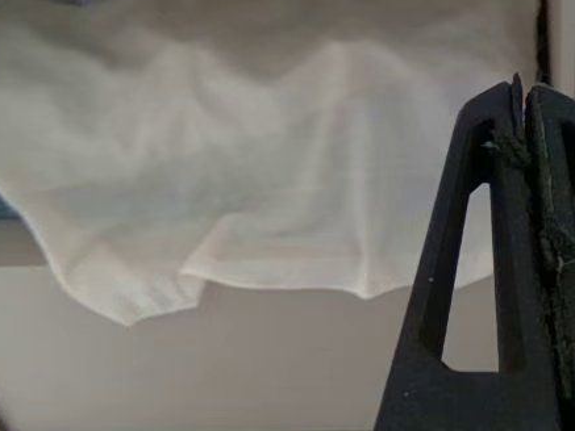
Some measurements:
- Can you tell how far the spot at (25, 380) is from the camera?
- About 49.7 inches
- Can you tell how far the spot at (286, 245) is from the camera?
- About 39.8 inches
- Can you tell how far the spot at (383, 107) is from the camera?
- About 36.8 inches
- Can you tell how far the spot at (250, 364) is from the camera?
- About 45.6 inches
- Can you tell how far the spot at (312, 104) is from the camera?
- About 37.5 inches
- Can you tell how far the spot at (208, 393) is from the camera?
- About 48.1 inches
